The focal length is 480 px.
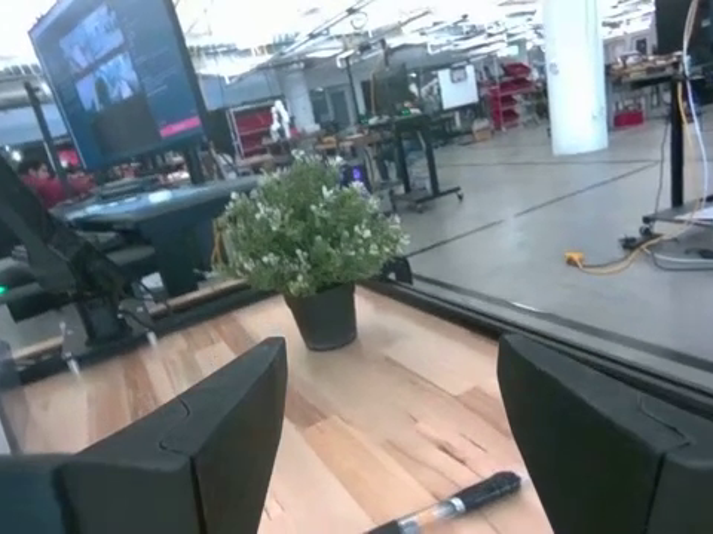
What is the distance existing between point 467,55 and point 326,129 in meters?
1.75

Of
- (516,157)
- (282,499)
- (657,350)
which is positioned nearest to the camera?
(282,499)

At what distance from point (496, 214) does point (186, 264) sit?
11.907 ft

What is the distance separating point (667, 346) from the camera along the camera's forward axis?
1948 mm

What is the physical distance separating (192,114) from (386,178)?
4251mm

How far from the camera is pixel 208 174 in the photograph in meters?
1.45

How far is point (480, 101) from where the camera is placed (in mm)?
5374

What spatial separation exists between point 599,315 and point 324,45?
3.86 metres

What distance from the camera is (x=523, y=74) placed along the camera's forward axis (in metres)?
5.39

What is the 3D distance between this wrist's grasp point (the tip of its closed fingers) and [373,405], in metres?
0.35

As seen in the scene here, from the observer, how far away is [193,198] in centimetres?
113.7

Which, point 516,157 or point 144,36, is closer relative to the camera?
point 144,36

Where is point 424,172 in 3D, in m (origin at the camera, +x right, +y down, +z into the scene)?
(0.733, -1.026, 5.268)

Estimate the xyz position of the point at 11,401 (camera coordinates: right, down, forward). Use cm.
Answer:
(-36.9, 14.3, 50.0)

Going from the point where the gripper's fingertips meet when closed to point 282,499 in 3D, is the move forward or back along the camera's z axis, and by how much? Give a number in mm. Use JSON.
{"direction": "forward", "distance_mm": 240}

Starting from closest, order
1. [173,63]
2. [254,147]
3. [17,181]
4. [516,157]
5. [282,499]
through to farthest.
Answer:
[282,499] → [17,181] → [173,63] → [254,147] → [516,157]

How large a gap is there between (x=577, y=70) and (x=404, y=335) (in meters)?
5.17

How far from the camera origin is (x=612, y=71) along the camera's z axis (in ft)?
16.14

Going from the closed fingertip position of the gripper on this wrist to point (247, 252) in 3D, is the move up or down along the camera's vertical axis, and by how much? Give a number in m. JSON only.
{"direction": "up", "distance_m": 0.034}

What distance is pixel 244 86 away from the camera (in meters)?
4.79

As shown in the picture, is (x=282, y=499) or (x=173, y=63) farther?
(x=173, y=63)

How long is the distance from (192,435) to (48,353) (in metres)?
0.79

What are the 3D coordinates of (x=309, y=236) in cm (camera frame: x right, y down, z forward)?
(-4.9, -3.2, 50.0)

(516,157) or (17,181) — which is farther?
(516,157)

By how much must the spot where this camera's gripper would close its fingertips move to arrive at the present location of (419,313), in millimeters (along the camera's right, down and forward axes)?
(72, 40, 505)

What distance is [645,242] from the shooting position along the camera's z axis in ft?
9.72

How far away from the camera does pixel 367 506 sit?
12.86 inches
